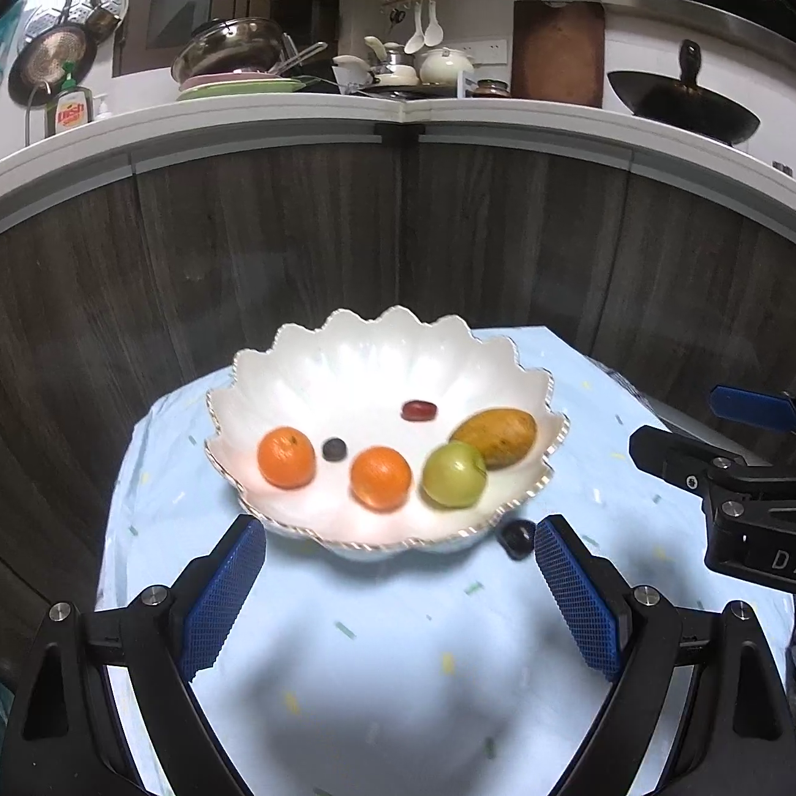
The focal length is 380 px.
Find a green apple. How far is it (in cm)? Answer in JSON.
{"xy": [453, 476], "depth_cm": 24.9}
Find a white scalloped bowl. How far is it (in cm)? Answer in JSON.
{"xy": [341, 379], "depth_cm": 37.6}
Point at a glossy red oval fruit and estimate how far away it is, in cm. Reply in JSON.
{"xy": [416, 410], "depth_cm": 33.9}
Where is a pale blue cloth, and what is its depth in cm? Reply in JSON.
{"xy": [416, 673], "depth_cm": 18.3}
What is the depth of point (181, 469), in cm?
29.3
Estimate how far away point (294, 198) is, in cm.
43.9
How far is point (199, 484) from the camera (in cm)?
28.4
